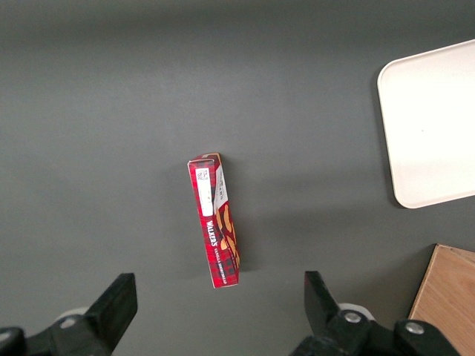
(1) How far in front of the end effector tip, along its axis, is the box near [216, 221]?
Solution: 28.7 cm
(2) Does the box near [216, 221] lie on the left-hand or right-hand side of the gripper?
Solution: left
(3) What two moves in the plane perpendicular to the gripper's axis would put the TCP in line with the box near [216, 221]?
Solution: left by 2.3 cm, then down by 5.8 cm
